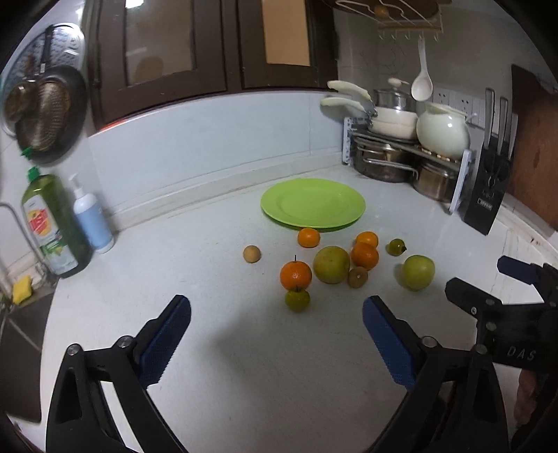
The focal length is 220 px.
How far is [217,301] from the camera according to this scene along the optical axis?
268 millimetres

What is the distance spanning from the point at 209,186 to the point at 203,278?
0.926 ft

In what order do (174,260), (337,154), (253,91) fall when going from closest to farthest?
(174,260)
(253,91)
(337,154)

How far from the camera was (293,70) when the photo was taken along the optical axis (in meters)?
0.51

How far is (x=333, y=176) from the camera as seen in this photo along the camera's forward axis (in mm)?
598

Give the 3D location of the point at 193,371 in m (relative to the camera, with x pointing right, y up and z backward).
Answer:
(-0.091, -0.147, -0.186)

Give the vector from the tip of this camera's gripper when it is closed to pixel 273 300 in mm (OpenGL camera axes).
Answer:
(-4, -48, -136)

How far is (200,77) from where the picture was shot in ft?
1.34

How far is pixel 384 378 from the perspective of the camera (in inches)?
6.52

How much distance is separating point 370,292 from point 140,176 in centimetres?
51.6

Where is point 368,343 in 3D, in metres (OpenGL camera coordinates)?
(0.103, -0.120, -0.204)

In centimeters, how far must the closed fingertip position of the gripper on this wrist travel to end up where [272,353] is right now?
11.9

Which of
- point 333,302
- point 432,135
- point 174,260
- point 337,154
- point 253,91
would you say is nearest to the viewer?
point 333,302

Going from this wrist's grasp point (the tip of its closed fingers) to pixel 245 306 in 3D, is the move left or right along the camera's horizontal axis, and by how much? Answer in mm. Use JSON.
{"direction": "left", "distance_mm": 40}

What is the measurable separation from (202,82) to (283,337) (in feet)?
1.90

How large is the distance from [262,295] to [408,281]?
0.653 feet

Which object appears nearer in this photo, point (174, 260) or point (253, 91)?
point (174, 260)

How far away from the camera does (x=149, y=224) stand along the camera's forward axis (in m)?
0.44

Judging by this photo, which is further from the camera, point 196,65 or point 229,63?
point 229,63

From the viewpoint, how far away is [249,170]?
0.54 m

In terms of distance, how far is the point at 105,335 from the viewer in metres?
0.21

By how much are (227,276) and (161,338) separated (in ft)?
0.76

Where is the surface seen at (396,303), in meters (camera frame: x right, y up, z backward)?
(0.157, -0.089, -0.241)

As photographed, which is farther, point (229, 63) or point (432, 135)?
point (229, 63)

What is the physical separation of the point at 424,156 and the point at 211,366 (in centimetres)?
58.8

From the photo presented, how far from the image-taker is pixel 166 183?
45.6 cm

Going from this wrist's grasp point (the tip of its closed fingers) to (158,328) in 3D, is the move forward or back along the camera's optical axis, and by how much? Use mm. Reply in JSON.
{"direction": "back", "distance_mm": 56}
